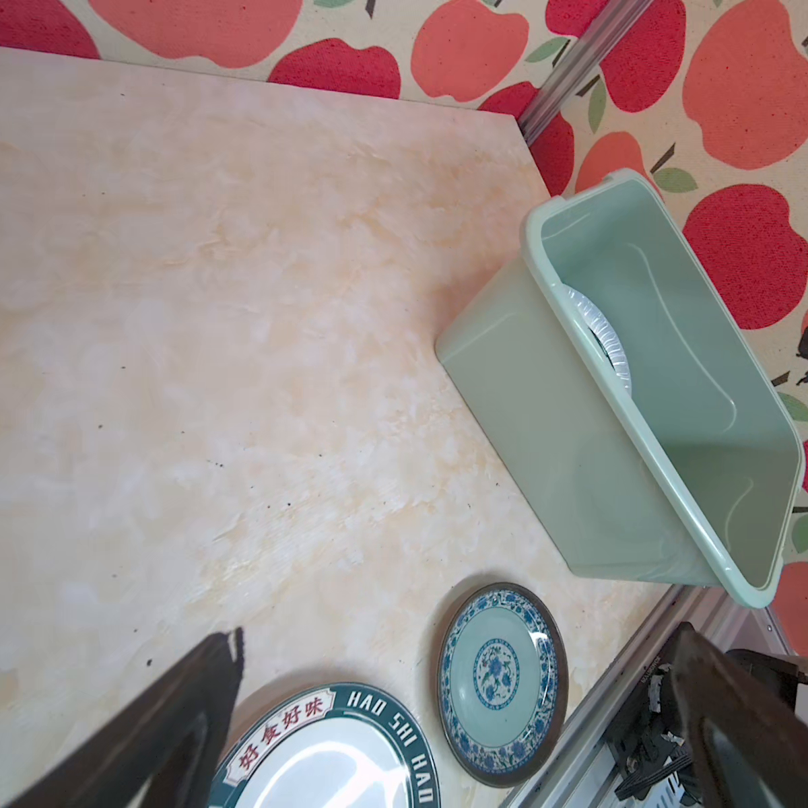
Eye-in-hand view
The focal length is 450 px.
Prompt: Robot, how far forward along the gripper's axis is the plastic bin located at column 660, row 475 from your fingertips?
Response: 22.3 centimeters.

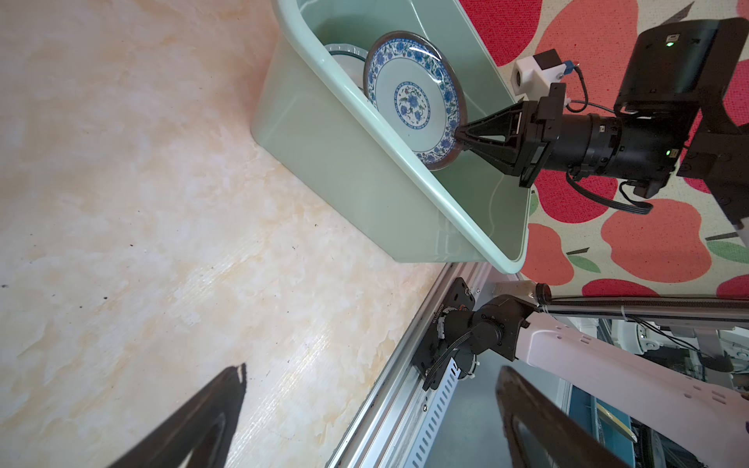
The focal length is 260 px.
Prompt: Robot, how far forward along the gripper's axis is the mint-green plastic bin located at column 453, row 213 from your fingertips?
Response: 17.0 centimeters.

